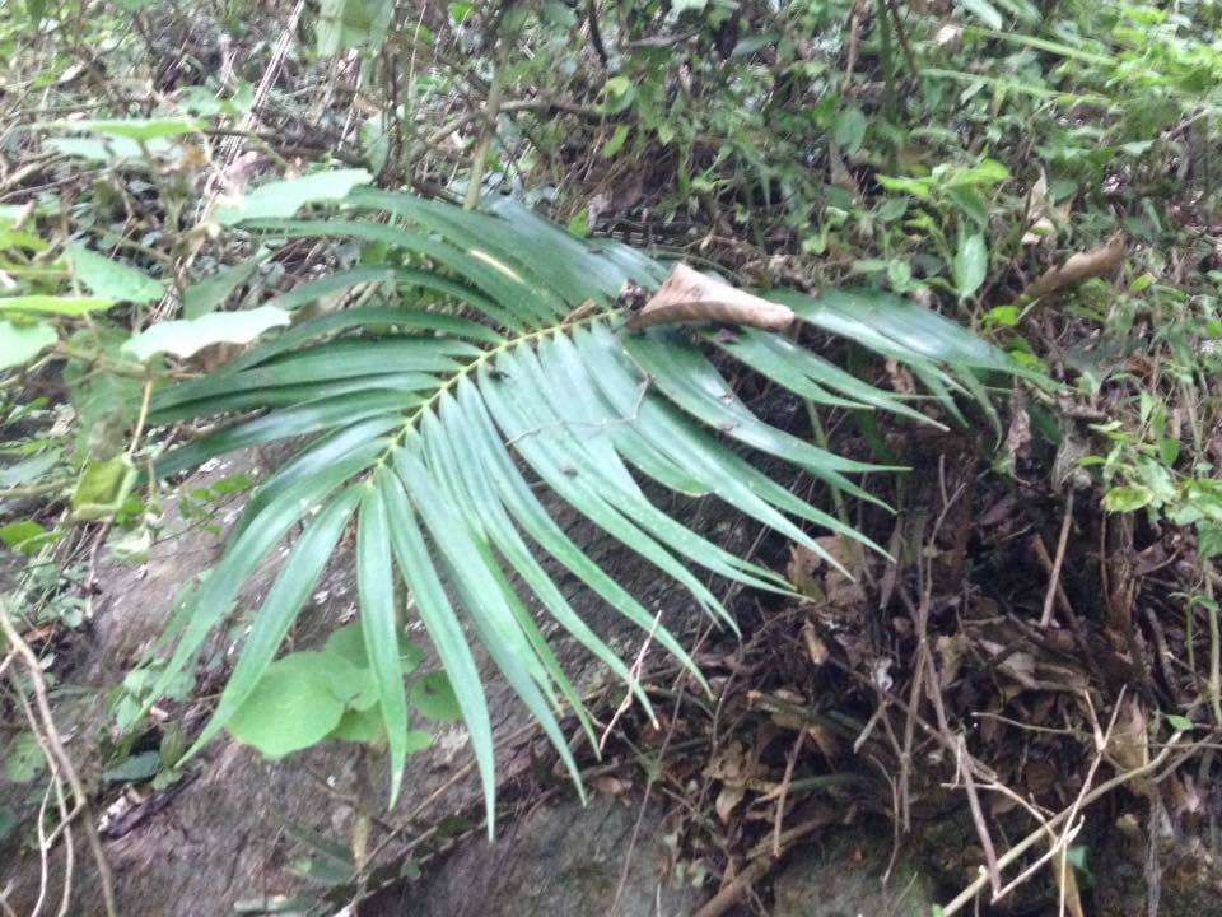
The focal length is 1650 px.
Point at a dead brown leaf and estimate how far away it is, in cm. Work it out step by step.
Location: (708, 305)
Opposite edges: (649, 299), (792, 311)
Size in pixels = √((792 − 649)² + (311 − 299)²) = 144 px
Real size ≈ 13.5 cm
Depth = focal length × real size ÷ size in pixels = 1650 × 13.5 ÷ 144 = 154.7 cm
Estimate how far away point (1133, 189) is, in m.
1.798
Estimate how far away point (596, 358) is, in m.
1.584
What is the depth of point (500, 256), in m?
1.671
